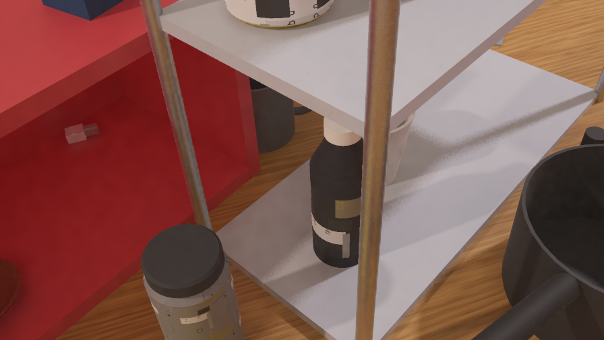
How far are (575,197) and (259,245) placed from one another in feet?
0.995

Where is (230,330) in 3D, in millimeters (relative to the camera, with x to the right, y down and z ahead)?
(-55, 123, 452)

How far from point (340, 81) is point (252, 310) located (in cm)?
26.4

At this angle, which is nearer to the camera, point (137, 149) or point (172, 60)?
point (172, 60)

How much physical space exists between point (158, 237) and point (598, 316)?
0.323 meters

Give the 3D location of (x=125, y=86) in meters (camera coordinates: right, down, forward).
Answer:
(-0.213, -0.101, 0.712)

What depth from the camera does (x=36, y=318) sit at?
1.657 ft

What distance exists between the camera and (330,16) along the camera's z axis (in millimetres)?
386

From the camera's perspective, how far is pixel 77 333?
0.511m

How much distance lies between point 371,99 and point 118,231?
36.9 cm

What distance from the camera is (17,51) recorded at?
1.411ft

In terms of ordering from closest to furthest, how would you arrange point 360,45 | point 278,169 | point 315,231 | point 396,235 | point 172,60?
1. point 360,45
2. point 172,60
3. point 315,231
4. point 396,235
5. point 278,169

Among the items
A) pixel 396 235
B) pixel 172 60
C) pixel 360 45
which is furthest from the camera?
pixel 396 235

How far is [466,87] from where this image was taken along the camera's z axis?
28.48 inches

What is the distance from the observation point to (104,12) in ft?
1.530

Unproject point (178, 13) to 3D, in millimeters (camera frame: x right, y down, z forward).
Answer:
(-84, -106, 398)

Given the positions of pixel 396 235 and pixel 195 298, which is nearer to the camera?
pixel 195 298

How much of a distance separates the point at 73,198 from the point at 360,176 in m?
0.316

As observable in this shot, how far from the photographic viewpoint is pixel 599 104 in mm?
706

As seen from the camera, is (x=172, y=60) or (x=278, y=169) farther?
(x=278, y=169)

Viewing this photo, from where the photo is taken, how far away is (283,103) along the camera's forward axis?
0.636m

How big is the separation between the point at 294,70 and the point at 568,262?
347 mm

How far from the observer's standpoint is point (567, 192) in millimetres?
554
